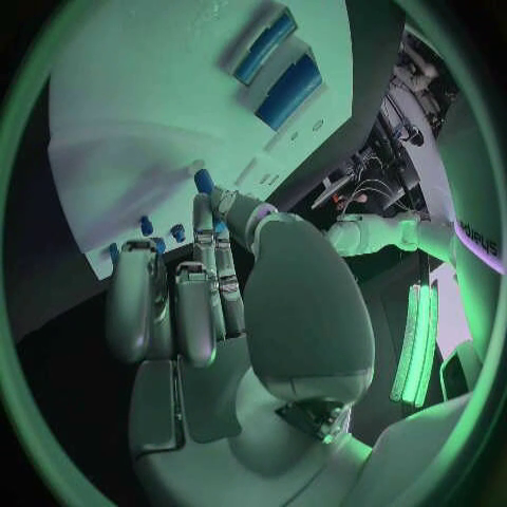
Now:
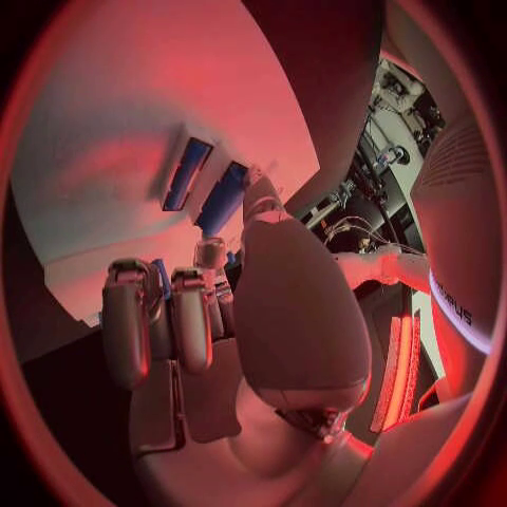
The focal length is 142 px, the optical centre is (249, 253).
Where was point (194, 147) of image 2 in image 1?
[283, 15]
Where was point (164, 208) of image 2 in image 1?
[232, 71]
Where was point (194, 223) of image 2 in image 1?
[255, 109]
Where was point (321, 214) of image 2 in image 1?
[334, 188]
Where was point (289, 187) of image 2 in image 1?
[326, 126]
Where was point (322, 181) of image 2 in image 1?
[347, 138]
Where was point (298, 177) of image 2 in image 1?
[334, 118]
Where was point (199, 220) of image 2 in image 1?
[261, 105]
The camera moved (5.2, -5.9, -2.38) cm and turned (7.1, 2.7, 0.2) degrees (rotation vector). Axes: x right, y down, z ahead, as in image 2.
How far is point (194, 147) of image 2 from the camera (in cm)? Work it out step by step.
Match in image 1: (283, 15)
Lens distortion: too large to triangulate
Depth by eye: about 7.5 cm
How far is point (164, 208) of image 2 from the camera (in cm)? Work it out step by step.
Match in image 1: (232, 71)
Lens distortion: too large to triangulate
Depth by eye: about 9.8 cm
